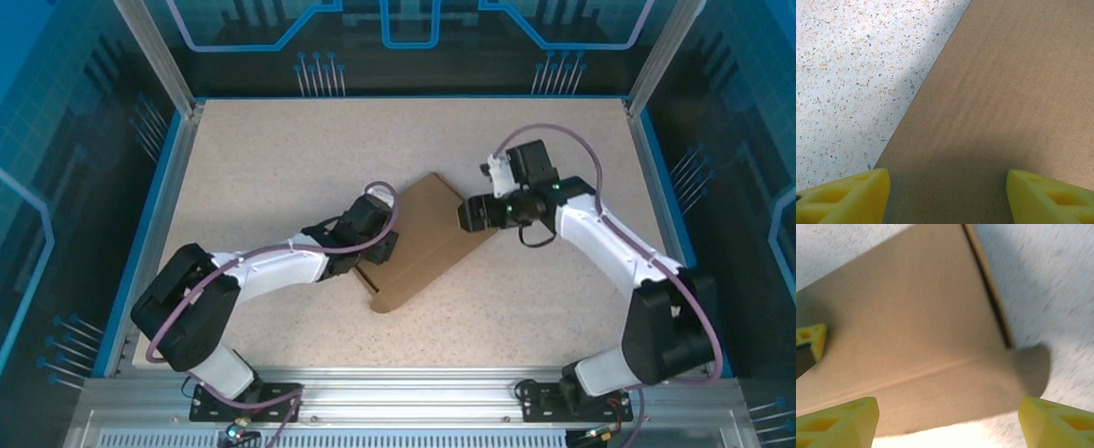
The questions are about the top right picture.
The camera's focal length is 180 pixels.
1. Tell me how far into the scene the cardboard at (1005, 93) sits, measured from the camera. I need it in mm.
That's 108 millimeters.
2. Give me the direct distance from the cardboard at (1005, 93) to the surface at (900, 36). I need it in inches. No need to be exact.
It comes to 6 inches.
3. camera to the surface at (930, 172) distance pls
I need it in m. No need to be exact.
The camera is 0.10 meters from the surface at (930, 172).
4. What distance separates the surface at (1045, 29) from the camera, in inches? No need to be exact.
4 inches, roughly.
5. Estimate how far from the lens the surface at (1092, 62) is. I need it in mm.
About 105 millimeters.
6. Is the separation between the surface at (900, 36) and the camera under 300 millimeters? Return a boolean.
true
